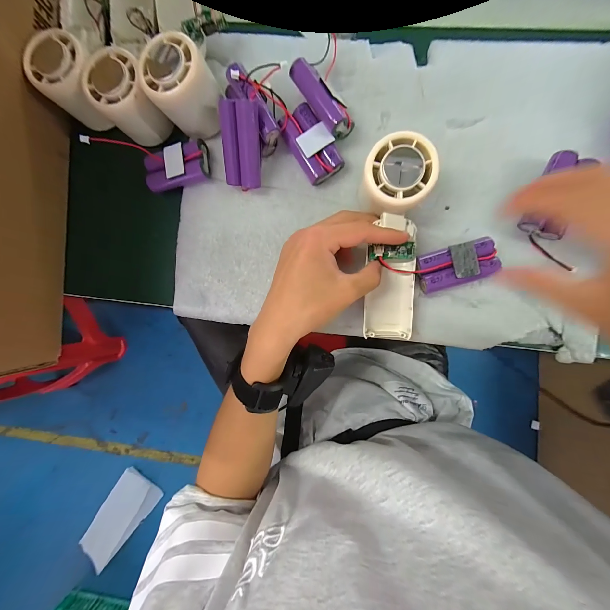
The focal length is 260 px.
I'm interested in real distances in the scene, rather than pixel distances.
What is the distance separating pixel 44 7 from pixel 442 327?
1.583ft

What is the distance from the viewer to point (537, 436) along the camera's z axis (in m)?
0.94

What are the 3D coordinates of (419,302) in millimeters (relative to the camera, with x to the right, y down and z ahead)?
(110, -2, 250)

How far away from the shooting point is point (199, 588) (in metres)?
0.20

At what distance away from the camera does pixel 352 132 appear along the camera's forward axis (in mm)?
253

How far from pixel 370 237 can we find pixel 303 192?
0.322 ft

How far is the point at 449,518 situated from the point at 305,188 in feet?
0.95

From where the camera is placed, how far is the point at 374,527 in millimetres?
203

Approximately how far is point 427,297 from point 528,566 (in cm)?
18.4

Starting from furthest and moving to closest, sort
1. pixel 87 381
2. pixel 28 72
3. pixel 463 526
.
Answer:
pixel 87 381
pixel 28 72
pixel 463 526

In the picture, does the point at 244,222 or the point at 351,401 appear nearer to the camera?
the point at 244,222

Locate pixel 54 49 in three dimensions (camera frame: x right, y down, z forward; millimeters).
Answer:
(-221, -225, 230)

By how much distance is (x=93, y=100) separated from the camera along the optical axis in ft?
0.74

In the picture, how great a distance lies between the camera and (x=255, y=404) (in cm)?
22.6

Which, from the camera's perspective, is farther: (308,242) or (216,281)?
(216,281)

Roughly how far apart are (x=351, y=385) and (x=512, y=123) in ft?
1.11

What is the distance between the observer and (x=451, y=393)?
403 mm

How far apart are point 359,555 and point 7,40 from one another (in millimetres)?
550

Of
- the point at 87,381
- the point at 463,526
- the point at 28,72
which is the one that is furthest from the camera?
the point at 87,381

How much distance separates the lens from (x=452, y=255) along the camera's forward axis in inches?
8.95

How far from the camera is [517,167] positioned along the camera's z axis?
24.2cm

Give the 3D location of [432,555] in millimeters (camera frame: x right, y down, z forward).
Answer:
(87, 171, 177)
